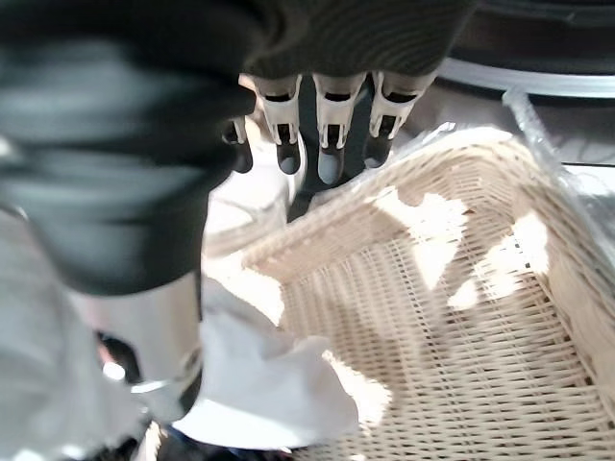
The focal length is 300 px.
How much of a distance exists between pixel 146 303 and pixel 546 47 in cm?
34.9

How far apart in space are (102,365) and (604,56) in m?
0.37

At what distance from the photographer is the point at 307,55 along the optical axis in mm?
69

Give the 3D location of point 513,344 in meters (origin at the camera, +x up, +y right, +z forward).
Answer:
(-0.077, 0.171, 0.236)

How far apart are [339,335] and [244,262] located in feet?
0.39

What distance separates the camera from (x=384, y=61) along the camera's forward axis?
0.07 m

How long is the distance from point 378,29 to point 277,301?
0.30 metres

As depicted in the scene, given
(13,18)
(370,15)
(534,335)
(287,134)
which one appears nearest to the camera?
(13,18)

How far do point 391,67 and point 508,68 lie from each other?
0.28m

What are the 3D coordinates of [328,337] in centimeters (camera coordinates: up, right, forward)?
(-9.2, 3.5, 30.0)

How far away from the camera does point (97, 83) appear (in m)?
0.04

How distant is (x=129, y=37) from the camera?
0.04 metres

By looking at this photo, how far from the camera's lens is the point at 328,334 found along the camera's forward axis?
0.30 metres

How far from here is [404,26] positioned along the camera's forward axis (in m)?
0.06

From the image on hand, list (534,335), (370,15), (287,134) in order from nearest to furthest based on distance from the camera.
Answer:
(370,15), (287,134), (534,335)

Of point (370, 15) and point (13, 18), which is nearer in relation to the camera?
point (13, 18)

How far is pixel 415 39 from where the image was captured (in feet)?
0.22

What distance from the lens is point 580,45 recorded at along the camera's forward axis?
23.3cm

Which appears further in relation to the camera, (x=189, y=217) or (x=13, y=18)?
(x=189, y=217)

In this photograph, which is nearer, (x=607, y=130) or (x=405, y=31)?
(x=405, y=31)

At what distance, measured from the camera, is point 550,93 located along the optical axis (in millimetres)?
267

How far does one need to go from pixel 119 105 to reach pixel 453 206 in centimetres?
29.1

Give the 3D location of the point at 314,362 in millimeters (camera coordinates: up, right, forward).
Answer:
(-79, 15, 204)
